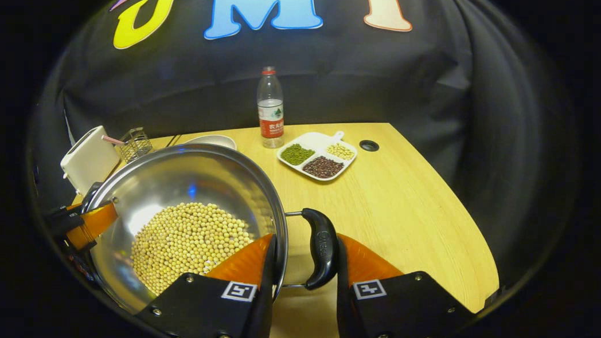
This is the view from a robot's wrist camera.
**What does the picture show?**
A gripper holds the black handle of a metal pan containing pale yellow beans over a light wooden table, with a bottle and a divided white dish of beans behind it.

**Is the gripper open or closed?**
The gripper is closed around the black handle of the pan.

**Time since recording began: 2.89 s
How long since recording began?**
It has been 2.89 s since recording began.

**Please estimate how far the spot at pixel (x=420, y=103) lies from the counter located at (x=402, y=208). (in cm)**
around 45.6 cm

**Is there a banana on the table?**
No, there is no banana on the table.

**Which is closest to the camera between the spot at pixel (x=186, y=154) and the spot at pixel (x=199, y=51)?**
the spot at pixel (x=186, y=154)

